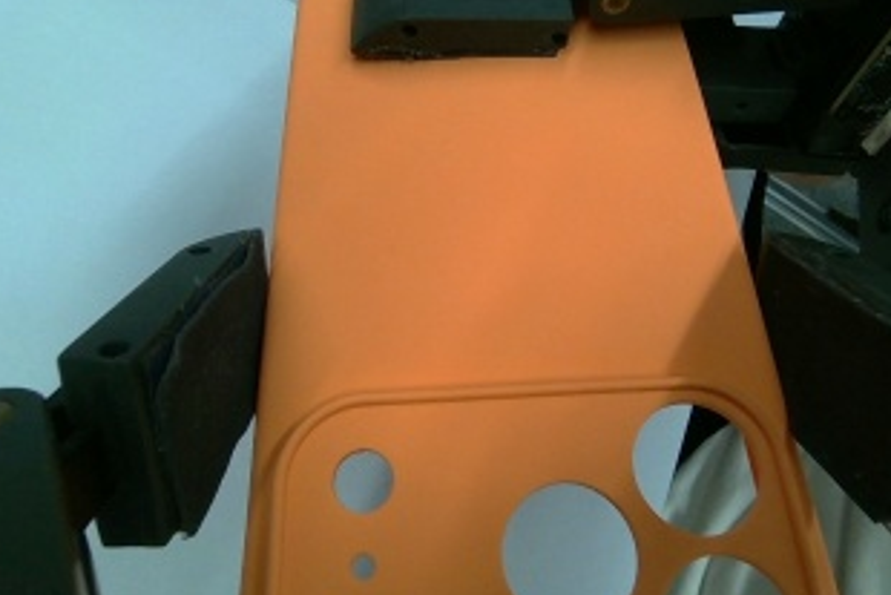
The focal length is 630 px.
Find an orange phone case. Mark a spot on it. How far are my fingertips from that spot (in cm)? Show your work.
Where the fingertips would meet: pixel (524, 309), depth ≈ 11.4 cm
Orange phone case: pixel (510, 303), depth ≈ 9.0 cm
Ahead = object depth − fingertip depth = 9.0 − 11.4 = -2.4 cm
Right of the fingertips ≈ -0.4 cm
Down from the fingertips ≈ -0.2 cm
Distance = √(ahead² + right² + down²) = √((-2.4)² + (-0.4)² + (-0.2)²) = 2.4 cm
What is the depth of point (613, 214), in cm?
9.5
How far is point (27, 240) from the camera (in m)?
0.17
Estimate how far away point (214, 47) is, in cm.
21.7
